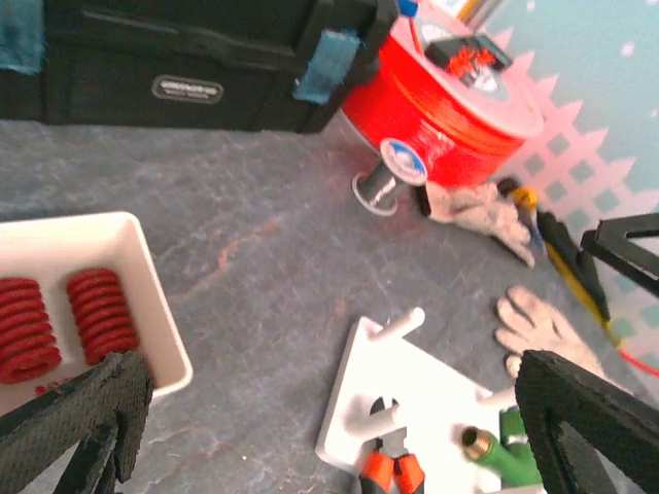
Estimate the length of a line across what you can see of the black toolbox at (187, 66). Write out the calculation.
Physical size ≈ 29.9 cm
Opposite edges: (43, 66), (378, 66)
Size in the image = 378 - 43 = 335 px
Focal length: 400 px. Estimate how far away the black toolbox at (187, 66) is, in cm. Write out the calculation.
Distance from the camera = focal length * physical size / size in the image = 400 * 29.9 / 335 = 35.7 cm
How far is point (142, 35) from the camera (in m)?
0.28
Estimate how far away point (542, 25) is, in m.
0.68
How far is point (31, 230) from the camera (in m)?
0.21
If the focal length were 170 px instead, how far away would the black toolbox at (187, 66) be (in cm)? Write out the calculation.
Distance from the camera = focal length * physical size / size in the image = 170 * 29.9 / 335 = 15.2 cm
